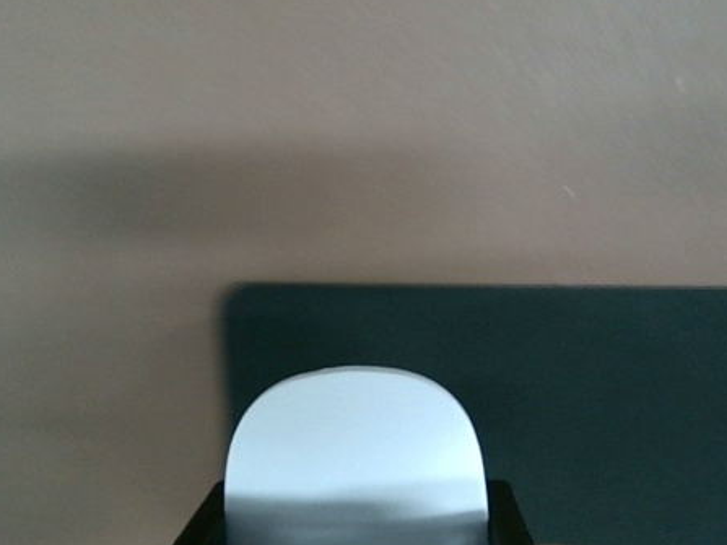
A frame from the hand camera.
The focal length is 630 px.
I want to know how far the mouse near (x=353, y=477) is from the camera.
About 153mm.

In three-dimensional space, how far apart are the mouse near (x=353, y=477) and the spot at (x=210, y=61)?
Around 134mm.

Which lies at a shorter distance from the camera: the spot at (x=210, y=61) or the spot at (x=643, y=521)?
The spot at (x=210, y=61) is nearer.

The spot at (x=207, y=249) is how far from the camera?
I'd say 218mm.

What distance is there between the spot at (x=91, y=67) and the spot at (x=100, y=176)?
It's about 34mm.

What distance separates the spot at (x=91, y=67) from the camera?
Approximately 203mm.

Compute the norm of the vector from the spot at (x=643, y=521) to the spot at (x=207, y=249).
197mm

